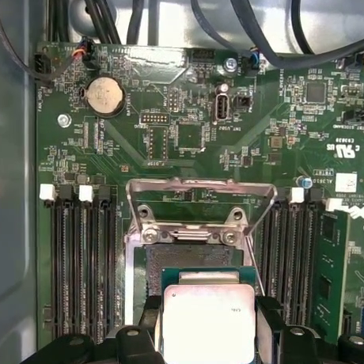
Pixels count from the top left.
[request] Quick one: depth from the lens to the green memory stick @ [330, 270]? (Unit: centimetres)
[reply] 17.1cm from the camera.
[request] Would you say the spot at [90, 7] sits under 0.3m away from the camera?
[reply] yes
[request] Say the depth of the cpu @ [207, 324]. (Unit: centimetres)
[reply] About 14.1cm.
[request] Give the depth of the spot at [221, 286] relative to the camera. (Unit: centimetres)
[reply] It's about 14.5cm away.
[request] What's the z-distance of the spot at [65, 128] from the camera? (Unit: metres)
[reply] 0.184m from the camera.
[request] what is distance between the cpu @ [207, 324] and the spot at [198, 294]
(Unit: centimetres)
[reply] It comes to 1.4cm.
